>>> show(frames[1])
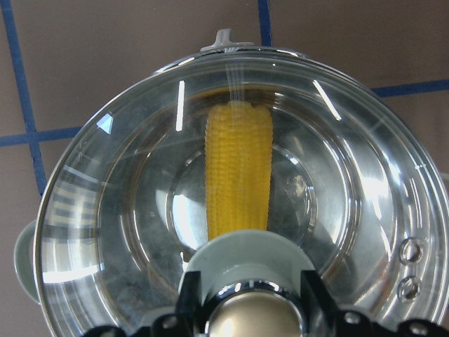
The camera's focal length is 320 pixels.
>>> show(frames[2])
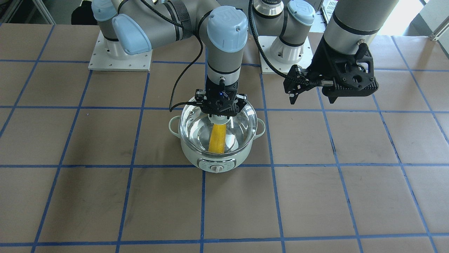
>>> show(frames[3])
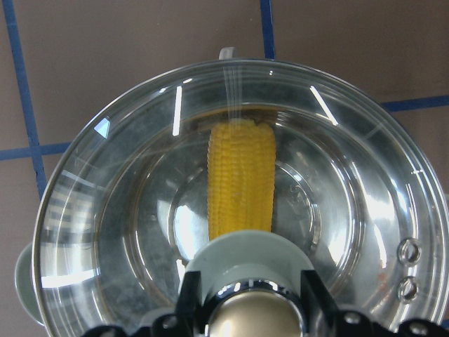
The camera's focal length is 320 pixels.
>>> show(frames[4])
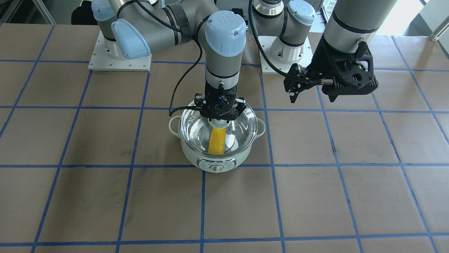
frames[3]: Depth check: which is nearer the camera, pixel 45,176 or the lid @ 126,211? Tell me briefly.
Going with the lid @ 126,211.

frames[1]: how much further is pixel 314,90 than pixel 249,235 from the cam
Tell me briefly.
Pixel 314,90 is 4.5 cm farther back.

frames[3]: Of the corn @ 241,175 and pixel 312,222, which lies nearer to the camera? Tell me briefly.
I'd say the corn @ 241,175.

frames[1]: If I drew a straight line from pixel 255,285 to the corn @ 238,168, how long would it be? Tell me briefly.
10.9 cm or so.

